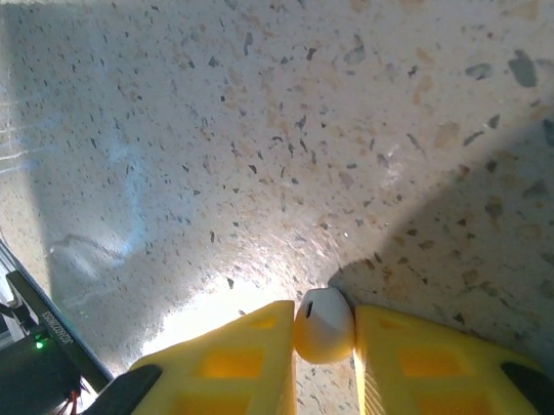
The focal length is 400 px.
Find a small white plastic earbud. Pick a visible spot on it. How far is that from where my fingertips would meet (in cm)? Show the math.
Where the fingertips would meet: pixel (328, 322), depth ≈ 9.3 cm
Small white plastic earbud: pixel (325, 328), depth ≈ 8.7 cm
Ahead = object depth − fingertip depth = 8.7 − 9.3 = -0.6 cm
Right of the fingertips ≈ -0.1 cm
Down from the fingertips ≈ -0.1 cm
Total distance = √(ahead² + right² + down²) = √((-0.6)² + (-0.1)² + (-0.1)²) = 0.6 cm
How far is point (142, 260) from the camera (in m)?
0.17
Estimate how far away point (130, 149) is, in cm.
13.7
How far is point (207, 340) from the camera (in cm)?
7.1
